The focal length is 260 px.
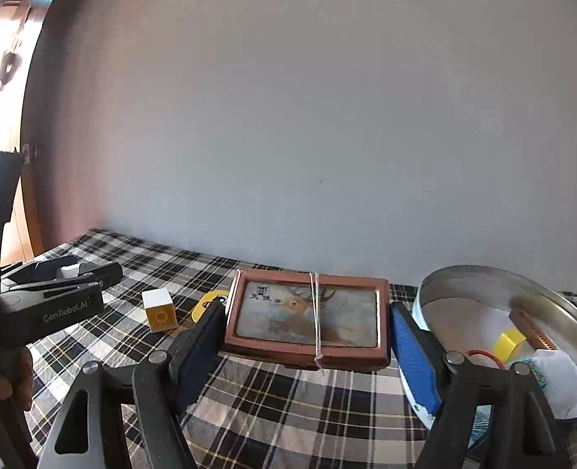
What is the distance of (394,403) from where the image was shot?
6.90 inches

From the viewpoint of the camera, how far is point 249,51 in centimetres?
30.5

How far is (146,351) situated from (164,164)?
31.4 cm

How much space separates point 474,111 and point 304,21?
0.268 metres

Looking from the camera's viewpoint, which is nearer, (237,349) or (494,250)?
(237,349)

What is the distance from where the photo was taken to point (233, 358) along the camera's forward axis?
222mm

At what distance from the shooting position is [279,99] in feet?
1.054

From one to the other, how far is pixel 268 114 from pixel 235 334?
1.023ft

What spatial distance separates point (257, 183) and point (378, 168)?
0.563 ft

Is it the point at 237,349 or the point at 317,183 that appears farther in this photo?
the point at 317,183

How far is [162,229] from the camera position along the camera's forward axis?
443 millimetres

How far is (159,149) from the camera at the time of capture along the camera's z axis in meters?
0.396

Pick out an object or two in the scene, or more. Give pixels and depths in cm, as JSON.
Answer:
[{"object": "white-topped yellow cube", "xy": [159, 311], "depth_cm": 24.1}, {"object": "open round cookie tin", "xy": [509, 284], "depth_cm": 24.8}, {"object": "yellow block", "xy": [508, 344], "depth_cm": 16.5}]

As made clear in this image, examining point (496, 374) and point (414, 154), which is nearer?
point (496, 374)

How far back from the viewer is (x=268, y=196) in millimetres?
371

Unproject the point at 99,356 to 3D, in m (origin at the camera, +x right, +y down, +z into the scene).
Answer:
(-0.193, 0.122, 0.185)

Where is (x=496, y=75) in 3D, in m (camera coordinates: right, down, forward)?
(0.290, -0.229, 0.217)

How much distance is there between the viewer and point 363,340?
3.93 inches
